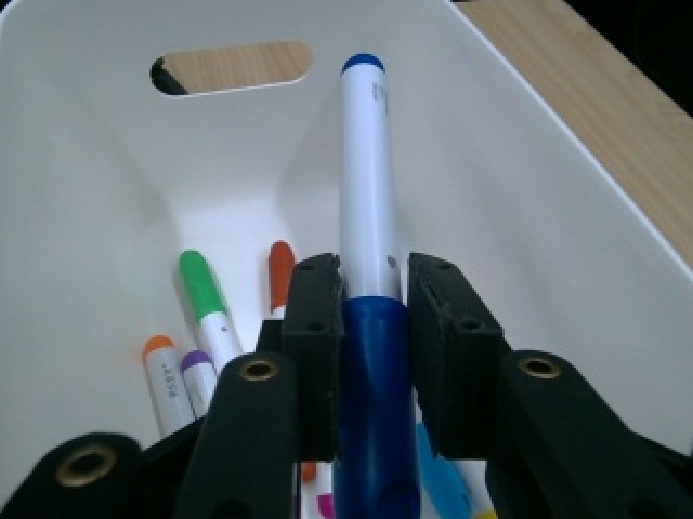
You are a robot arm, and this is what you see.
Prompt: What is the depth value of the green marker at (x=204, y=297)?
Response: around 0.253 metres

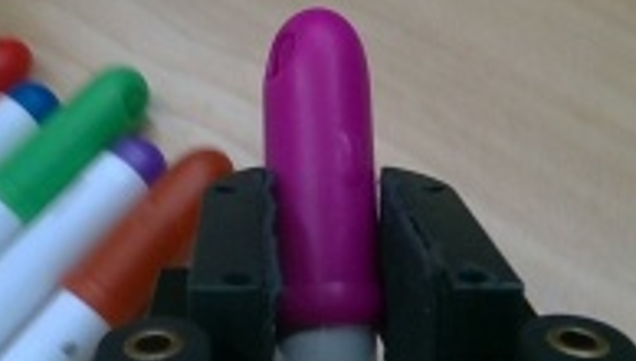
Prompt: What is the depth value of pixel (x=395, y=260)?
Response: around 0.090 metres

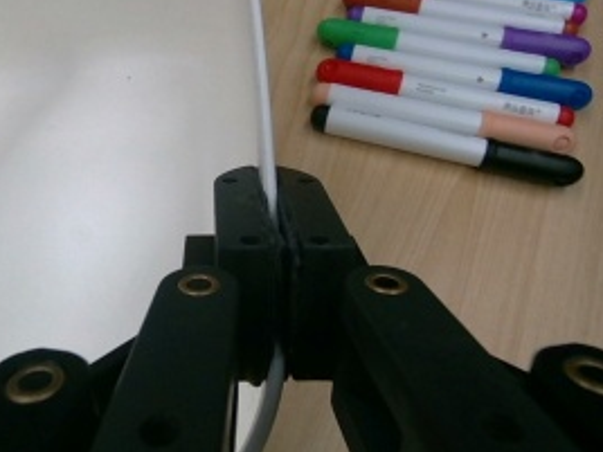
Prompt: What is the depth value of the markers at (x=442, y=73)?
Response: around 0.286 metres

